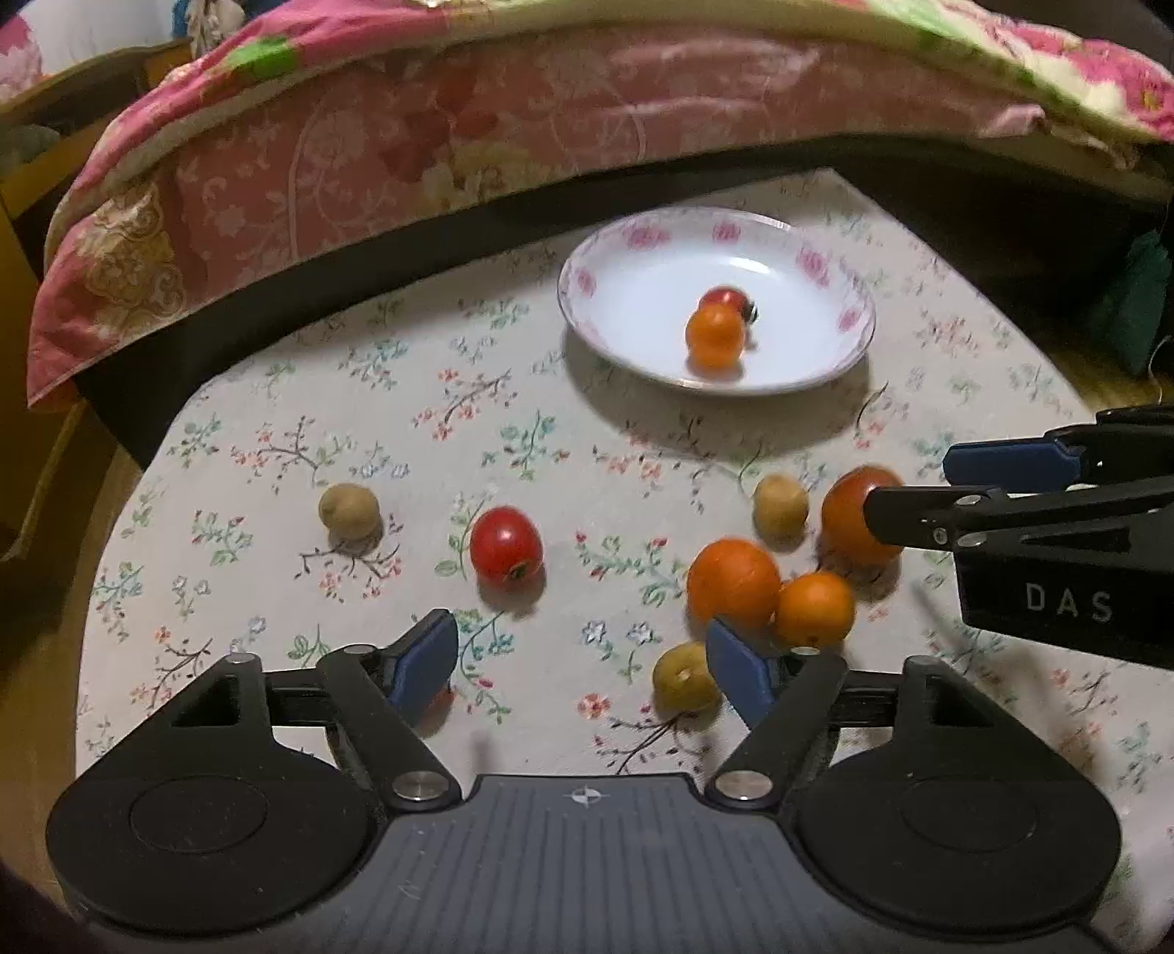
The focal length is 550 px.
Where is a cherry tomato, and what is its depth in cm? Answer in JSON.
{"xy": [503, 541], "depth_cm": 21.3}
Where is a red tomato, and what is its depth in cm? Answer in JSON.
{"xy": [719, 296], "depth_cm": 28.7}
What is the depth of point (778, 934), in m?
0.04
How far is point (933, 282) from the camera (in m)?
0.34
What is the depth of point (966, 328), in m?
0.31
